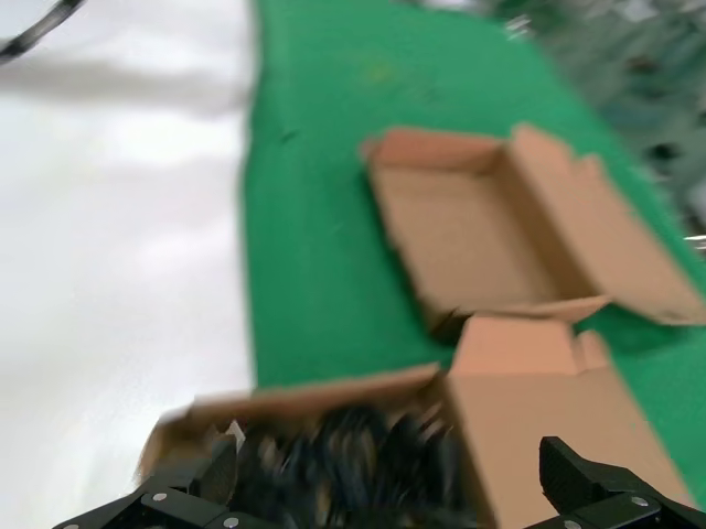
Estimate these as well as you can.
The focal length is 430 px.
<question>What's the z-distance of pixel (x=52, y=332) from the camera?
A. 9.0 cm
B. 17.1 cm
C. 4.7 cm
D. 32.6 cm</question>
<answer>D. 32.6 cm</answer>
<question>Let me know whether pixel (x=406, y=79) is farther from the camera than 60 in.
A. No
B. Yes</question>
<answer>A. No</answer>
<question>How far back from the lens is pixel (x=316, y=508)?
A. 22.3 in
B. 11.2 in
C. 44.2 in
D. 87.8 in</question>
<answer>B. 11.2 in</answer>
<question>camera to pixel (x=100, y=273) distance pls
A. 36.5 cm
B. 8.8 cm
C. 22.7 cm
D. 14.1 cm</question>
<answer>A. 36.5 cm</answer>
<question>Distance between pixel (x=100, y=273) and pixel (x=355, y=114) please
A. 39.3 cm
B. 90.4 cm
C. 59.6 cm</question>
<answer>A. 39.3 cm</answer>
